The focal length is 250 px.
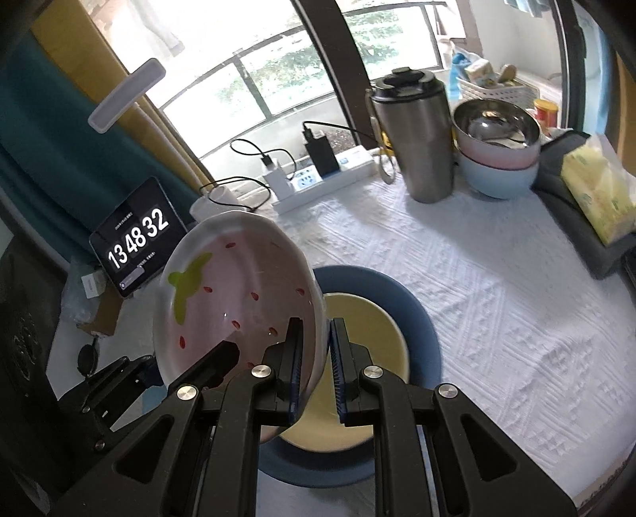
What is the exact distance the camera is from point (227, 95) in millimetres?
1473

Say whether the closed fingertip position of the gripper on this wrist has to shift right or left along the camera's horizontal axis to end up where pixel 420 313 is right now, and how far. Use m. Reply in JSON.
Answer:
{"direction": "right", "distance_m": 0.067}

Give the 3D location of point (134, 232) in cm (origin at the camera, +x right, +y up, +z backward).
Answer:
(-38.4, 5.8, -41.8)

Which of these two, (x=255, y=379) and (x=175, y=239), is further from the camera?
(x=175, y=239)

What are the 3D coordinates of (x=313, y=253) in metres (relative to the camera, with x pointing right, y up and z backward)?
(-0.002, 0.008, -0.328)

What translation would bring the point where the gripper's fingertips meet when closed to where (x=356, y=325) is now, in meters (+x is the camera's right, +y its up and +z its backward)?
(0.029, -0.011, -0.041)

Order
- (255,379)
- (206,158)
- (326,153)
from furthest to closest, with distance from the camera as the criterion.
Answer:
(206,158) > (326,153) > (255,379)

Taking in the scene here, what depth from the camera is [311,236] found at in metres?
0.350

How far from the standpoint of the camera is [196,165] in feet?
1.401

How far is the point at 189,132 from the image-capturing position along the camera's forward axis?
5.388 ft

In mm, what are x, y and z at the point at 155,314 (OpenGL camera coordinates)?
(-99, -34, -126)

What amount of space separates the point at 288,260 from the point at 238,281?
0.044m

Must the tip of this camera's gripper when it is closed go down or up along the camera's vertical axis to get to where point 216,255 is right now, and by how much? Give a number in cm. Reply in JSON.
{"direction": "up", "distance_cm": 3.9}

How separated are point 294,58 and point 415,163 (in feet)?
5.659

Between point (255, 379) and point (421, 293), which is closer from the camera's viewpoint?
point (255, 379)

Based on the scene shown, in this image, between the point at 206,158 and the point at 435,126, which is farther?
the point at 206,158

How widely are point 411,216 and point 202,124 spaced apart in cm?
197.5

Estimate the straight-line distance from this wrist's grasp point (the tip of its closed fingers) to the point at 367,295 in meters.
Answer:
0.063

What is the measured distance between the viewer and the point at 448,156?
0.786 feet

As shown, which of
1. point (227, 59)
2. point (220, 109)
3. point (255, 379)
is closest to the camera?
point (255, 379)

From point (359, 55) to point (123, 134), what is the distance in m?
0.464

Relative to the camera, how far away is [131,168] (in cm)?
36.2

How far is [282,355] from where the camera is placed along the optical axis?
9.0cm

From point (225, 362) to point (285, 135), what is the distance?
190.9cm

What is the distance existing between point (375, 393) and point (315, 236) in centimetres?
28.7

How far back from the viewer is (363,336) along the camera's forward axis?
0.539 feet

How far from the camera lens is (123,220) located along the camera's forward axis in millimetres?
406
